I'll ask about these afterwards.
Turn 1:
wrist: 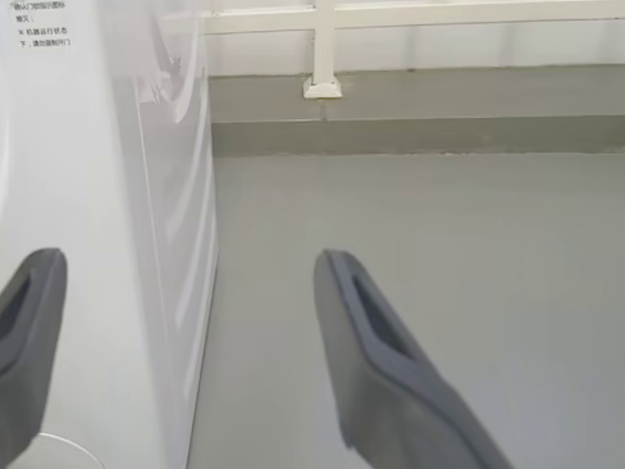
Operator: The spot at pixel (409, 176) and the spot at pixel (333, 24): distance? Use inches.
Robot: approximately 11.3 inches
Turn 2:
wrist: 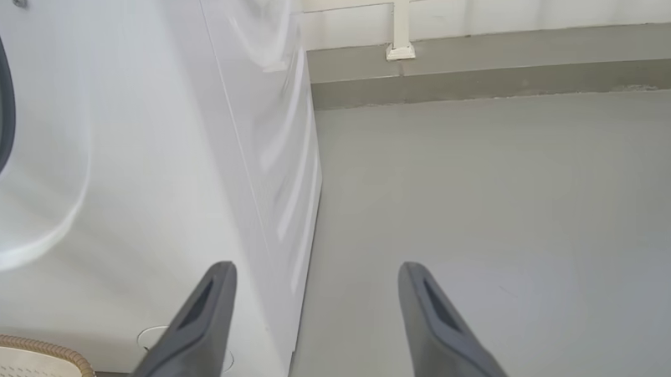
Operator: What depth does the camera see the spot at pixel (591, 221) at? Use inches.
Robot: approximately 24.2 inches
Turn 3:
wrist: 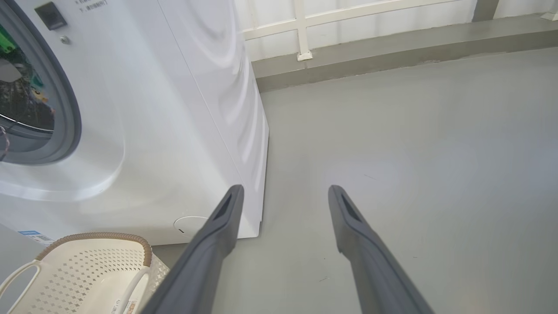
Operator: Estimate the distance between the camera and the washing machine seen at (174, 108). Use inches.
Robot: approximately 9.2 inches
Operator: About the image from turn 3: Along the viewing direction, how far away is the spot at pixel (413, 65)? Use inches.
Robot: approximately 33.4 inches
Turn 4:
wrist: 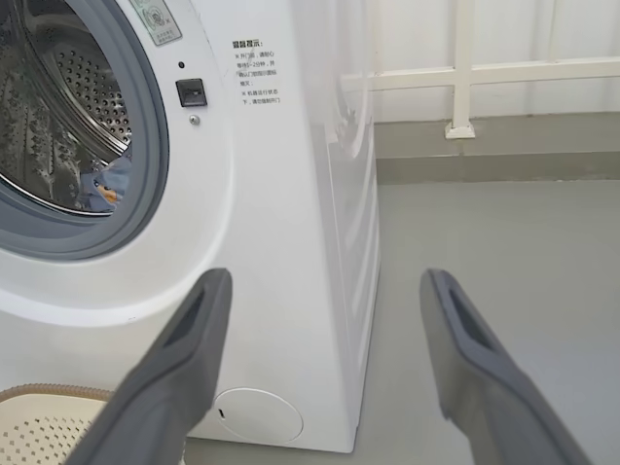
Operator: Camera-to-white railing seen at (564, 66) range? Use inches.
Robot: approximately 39.1 inches
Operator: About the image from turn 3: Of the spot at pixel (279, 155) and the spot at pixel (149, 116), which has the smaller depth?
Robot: the spot at pixel (149, 116)
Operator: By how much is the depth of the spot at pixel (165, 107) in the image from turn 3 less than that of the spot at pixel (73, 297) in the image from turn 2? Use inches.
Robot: 5.4 inches
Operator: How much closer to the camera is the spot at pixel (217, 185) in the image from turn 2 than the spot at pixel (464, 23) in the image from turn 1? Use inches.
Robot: 32.7 inches
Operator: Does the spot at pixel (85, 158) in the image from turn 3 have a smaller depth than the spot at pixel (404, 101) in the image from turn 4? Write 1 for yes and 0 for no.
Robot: 1
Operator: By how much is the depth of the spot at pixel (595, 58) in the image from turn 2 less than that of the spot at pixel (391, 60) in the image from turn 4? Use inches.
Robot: 6.3 inches
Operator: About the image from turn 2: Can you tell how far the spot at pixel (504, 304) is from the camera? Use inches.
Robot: approximately 20.4 inches
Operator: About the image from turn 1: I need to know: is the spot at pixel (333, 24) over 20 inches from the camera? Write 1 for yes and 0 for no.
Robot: 1
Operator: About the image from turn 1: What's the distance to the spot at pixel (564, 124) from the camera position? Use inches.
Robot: approximately 43.5 inches
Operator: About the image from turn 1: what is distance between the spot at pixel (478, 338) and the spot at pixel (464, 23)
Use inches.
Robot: approximately 23.1 inches
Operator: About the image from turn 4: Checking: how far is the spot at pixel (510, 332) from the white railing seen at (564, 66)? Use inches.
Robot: approximately 24.9 inches
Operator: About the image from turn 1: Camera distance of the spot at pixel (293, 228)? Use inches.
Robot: approximately 36.7 inches
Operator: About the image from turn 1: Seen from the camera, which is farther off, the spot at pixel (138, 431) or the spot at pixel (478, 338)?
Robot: the spot at pixel (478, 338)
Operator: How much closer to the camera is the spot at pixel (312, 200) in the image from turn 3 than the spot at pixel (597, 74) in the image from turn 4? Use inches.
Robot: 19.5 inches
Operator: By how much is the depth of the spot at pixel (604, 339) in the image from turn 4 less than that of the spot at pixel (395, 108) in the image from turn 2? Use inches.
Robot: 11.9 inches
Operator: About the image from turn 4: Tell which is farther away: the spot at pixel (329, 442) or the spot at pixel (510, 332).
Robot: the spot at pixel (510, 332)
